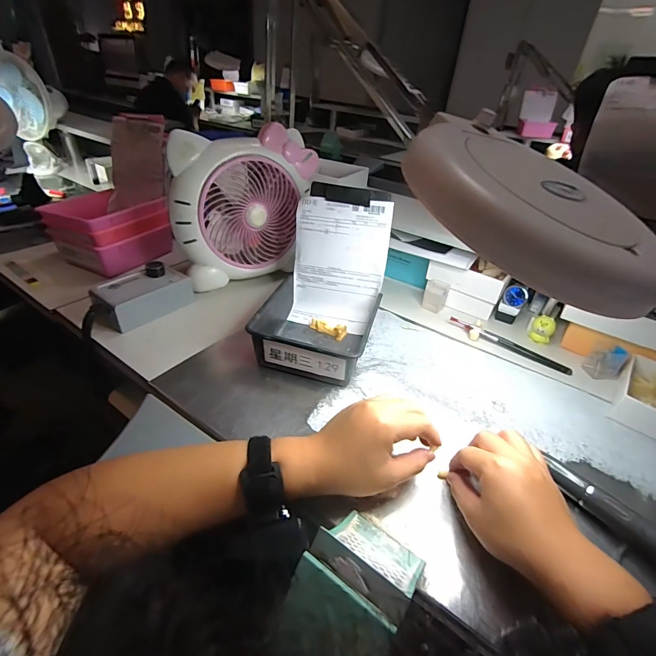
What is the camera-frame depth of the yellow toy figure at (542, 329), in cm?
60.3
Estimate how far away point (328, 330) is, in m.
0.575
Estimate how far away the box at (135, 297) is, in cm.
59.8
